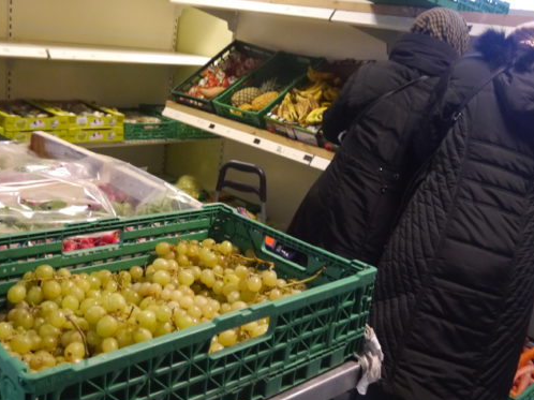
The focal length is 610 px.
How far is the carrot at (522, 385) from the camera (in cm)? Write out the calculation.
Opposite edges: (511, 393), (532, 373)
Real size ≈ 11.6 cm
Apparent size = sqrt((532 - 511)^2 + (393 - 373)^2) = 29 px
Depth = focal length * real size / apparent size = 610 * 11.6 / 29 = 244.0 cm
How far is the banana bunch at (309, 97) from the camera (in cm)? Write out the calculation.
Opposite edges: (332, 73), (289, 123)
Real size ≈ 32.5 cm
Apparent size = sqrt((332 - 289)^2 + (123 - 73)^2) = 66 px
Depth = focal length * real size / apparent size = 610 * 32.5 / 66 = 300.4 cm
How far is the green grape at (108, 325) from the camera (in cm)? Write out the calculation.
Opposite edges: (95, 326), (119, 326)
Real size ≈ 3.6 cm
Apparent size = 119 - 95 = 24 px
Depth = focal length * real size / apparent size = 610 * 3.6 / 24 = 91.5 cm
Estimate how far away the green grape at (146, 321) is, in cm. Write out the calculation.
Opposite edges: (150, 310), (150, 333)
Real size ≈ 3.6 cm
Apparent size = 333 - 310 = 23 px
Depth = focal length * real size / apparent size = 610 * 3.6 / 23 = 95.5 cm
